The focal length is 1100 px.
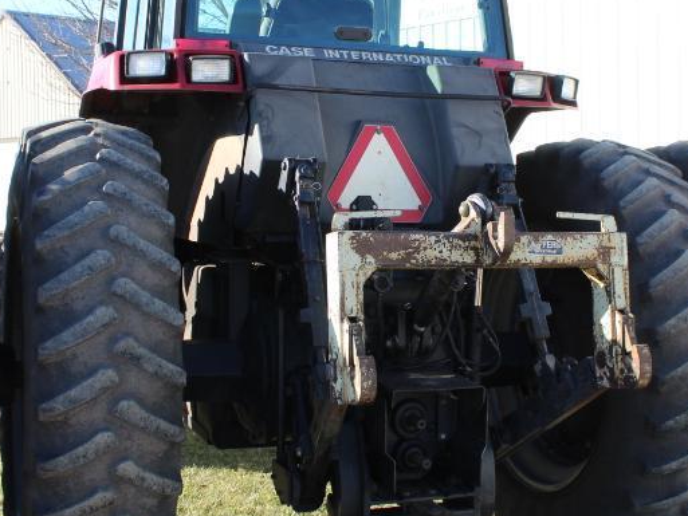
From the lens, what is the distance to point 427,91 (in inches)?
165

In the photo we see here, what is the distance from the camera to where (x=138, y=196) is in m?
3.47

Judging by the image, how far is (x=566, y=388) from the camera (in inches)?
143

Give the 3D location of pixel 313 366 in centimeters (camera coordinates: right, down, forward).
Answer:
(-10, 36, 363)

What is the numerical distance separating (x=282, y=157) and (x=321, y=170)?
5.7 inches

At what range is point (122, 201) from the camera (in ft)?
11.2

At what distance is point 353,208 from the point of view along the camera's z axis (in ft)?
13.1

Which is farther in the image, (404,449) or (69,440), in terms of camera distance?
(404,449)

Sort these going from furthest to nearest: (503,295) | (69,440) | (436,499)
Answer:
(503,295)
(436,499)
(69,440)

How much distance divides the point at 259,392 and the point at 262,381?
0.18 feet

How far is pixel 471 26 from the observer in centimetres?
487

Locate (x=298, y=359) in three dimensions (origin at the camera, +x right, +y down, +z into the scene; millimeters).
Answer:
(-172, 385, 4191)

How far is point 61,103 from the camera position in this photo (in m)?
23.3

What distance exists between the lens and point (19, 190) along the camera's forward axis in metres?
3.79

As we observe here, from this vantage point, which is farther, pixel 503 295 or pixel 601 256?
pixel 503 295

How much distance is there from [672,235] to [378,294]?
1088mm

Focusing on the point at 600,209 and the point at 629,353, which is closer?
the point at 629,353

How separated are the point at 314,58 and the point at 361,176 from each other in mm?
515

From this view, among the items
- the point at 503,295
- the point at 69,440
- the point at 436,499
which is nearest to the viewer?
the point at 69,440

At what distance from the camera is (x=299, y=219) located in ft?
12.1

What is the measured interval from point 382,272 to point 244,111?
0.84m

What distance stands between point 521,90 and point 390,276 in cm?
120

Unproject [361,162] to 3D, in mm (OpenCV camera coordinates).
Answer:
(65, -352, 4035)
